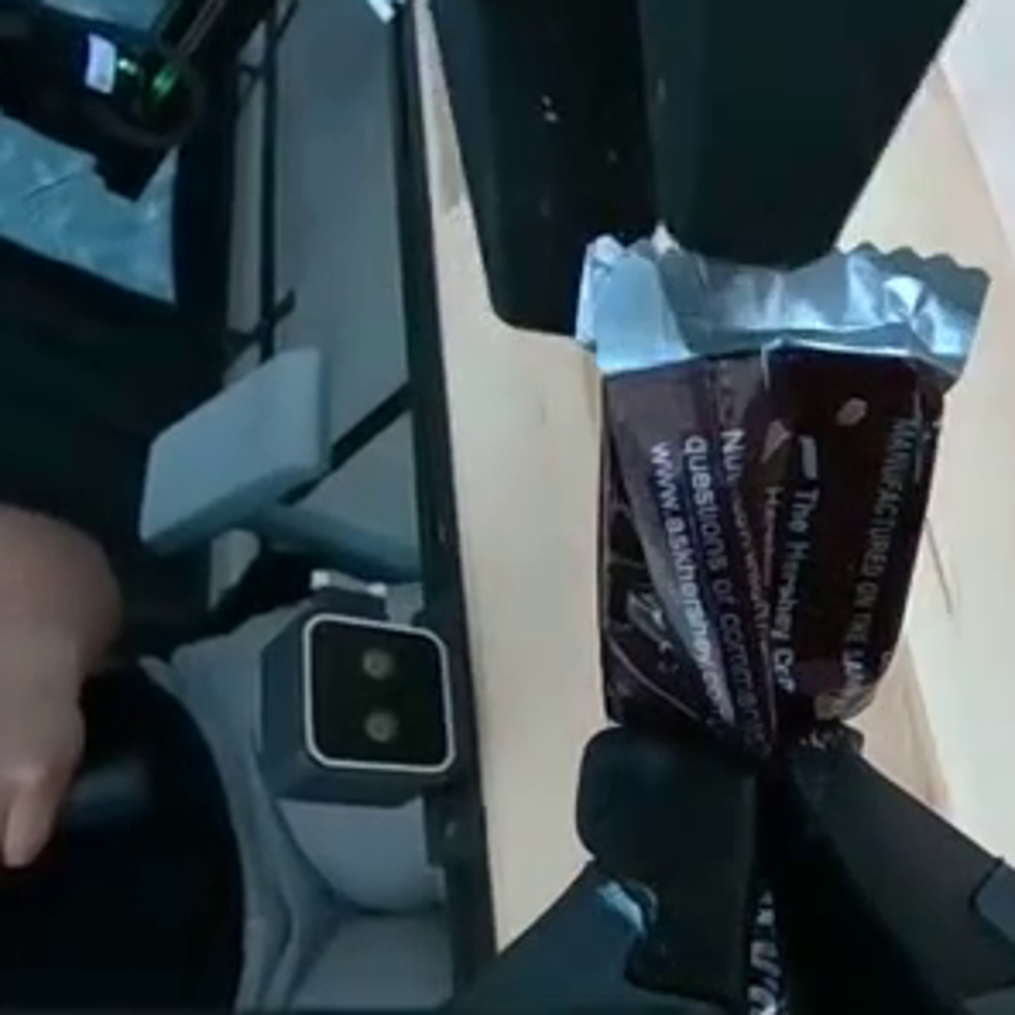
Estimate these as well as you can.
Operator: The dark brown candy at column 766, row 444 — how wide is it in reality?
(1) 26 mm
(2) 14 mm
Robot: (1)
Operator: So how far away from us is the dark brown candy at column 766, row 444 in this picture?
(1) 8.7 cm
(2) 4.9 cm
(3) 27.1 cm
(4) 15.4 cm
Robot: (1)
